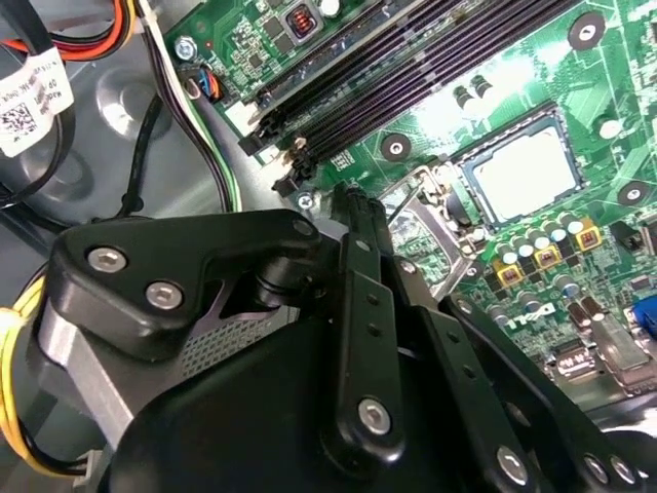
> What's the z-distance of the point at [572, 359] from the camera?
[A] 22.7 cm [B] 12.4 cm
[A] 22.7 cm
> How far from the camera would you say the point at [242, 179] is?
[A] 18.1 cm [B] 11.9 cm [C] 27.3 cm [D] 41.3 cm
[A] 18.1 cm
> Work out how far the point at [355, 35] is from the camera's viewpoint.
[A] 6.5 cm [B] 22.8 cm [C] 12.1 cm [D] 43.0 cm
[C] 12.1 cm
